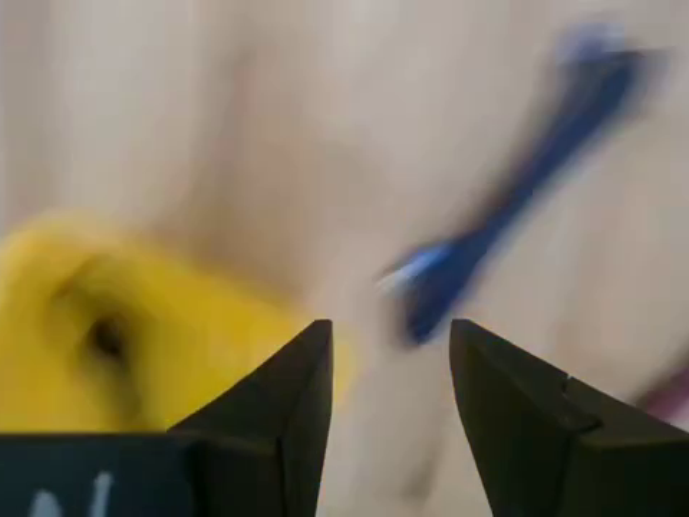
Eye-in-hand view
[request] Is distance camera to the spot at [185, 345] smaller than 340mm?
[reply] Yes
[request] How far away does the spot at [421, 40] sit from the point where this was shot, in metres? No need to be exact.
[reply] 0.20m
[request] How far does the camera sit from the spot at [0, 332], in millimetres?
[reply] 158mm
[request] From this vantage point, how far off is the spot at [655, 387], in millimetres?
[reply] 257mm
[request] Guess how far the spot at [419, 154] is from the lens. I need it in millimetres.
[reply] 215mm
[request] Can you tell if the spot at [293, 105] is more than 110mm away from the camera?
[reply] Yes
